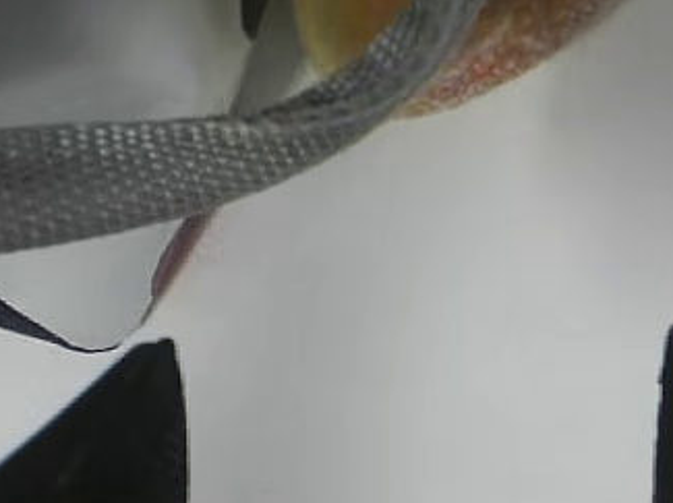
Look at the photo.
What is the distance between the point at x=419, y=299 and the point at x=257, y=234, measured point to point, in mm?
about 50 mm
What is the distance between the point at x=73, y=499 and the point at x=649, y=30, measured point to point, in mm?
about 160 mm
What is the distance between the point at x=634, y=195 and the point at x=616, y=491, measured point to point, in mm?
about 65 mm
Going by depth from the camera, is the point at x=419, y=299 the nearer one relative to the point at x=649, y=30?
nope
